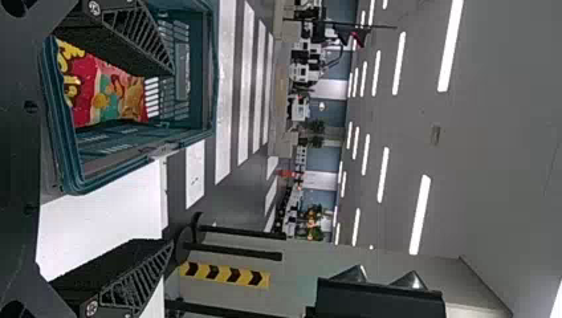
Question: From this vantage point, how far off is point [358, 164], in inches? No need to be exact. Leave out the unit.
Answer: 376

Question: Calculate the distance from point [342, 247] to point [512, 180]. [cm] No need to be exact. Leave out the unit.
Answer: 164

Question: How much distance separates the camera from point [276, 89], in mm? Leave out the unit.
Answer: 6762

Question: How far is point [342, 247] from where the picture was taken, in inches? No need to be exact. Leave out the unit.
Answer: 122

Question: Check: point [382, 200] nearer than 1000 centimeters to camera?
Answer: Yes.

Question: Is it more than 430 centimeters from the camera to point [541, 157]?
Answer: No.

